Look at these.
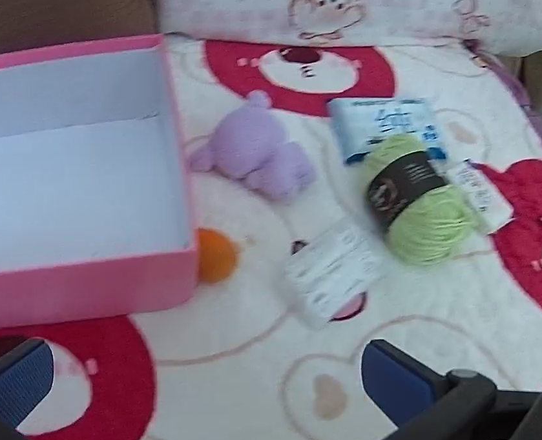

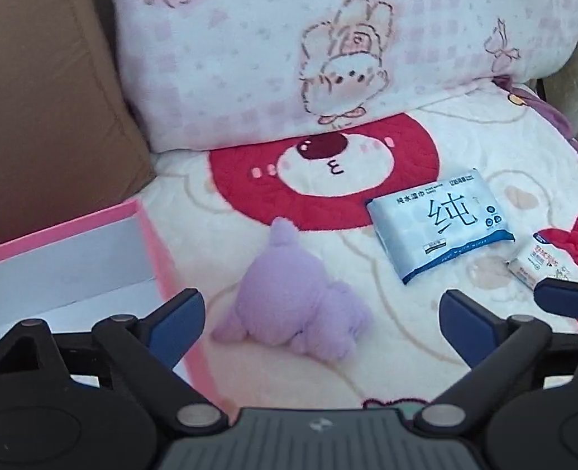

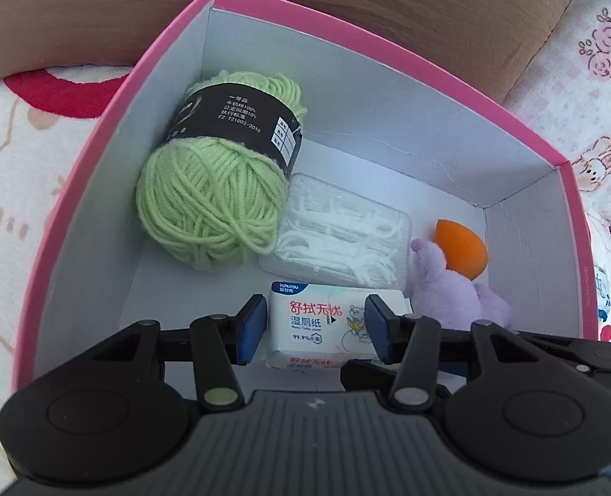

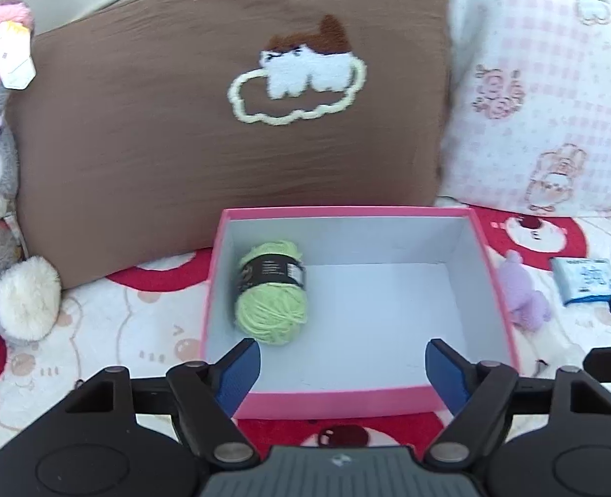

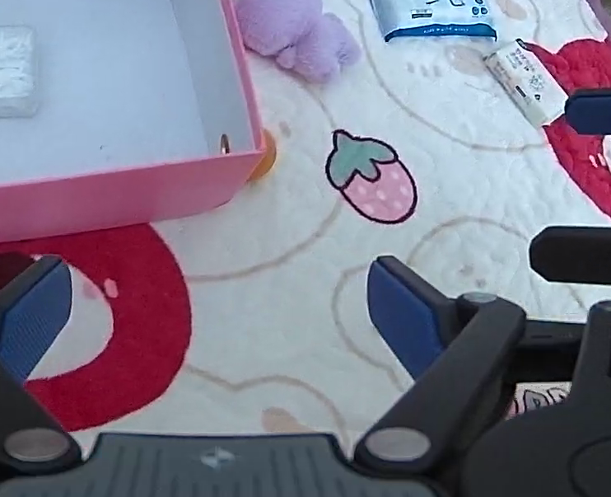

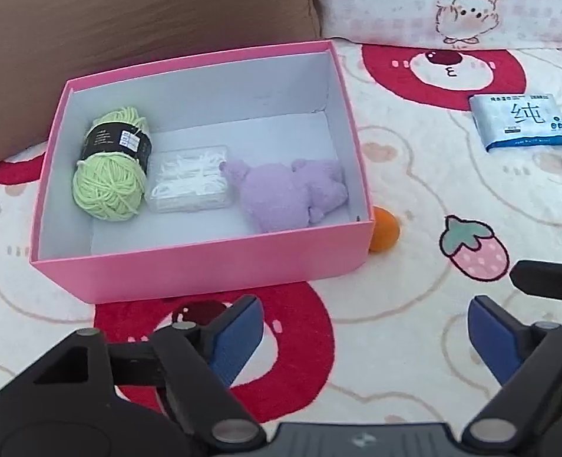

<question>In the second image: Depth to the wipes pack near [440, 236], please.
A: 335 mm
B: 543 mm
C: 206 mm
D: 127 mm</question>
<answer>A</answer>
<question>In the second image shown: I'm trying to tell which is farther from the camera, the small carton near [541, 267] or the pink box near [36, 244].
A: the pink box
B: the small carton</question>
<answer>B</answer>
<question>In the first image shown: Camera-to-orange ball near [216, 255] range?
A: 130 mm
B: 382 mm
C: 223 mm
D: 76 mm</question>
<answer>B</answer>
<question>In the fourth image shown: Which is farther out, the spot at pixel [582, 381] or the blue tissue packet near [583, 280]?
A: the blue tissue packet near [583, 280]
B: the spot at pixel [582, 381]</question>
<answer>A</answer>
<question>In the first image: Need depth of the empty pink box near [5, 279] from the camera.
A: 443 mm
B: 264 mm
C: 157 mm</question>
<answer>B</answer>
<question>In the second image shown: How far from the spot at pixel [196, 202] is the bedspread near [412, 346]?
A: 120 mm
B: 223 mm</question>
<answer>B</answer>
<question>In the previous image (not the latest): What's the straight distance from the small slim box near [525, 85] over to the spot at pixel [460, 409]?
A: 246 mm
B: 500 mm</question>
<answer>B</answer>
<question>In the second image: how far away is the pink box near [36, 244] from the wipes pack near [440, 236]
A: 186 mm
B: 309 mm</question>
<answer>B</answer>
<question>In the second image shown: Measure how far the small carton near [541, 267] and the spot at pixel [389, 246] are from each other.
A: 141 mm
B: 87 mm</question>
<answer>A</answer>
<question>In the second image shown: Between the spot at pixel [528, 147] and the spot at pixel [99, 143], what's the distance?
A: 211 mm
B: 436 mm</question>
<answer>B</answer>
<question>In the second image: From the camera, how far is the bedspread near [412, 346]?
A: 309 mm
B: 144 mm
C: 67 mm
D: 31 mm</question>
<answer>A</answer>
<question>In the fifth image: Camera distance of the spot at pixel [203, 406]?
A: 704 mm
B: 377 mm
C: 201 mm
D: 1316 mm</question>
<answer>B</answer>
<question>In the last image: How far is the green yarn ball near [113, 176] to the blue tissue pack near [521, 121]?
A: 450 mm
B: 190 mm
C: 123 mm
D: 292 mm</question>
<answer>A</answer>
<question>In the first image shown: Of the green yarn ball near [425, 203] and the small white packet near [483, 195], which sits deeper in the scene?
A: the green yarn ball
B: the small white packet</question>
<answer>B</answer>
